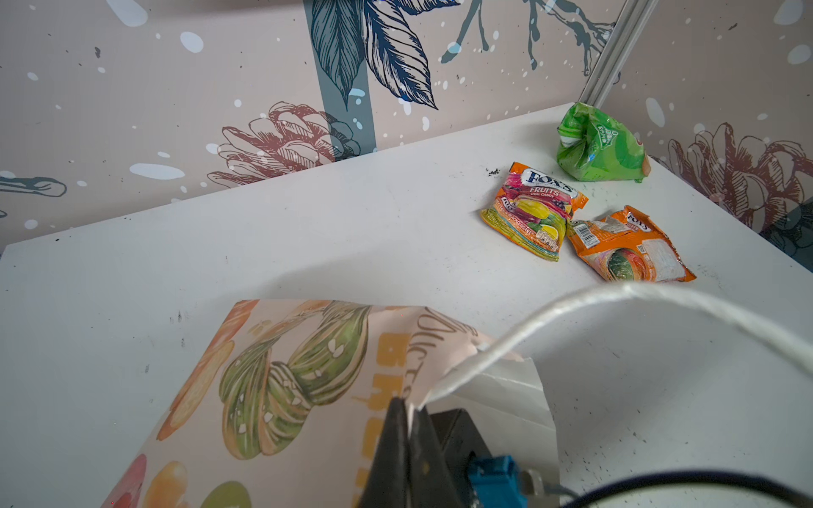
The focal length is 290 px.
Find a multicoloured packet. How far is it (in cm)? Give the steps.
Pixel: (535, 205)
Edges: (498, 191), (565, 227)
Span in pixels = √((565 - 498)² + (227 - 191)²) = 76 px
Real span ≈ 11.4 cm
Distance = focal length × real span / span in pixels = 290 × 11.4 / 76 = 43.5 cm
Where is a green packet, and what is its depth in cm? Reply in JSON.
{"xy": [599, 152], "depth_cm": 47.1}
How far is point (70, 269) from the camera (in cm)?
40.2
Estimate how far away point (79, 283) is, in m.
0.391
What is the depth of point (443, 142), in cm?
60.0
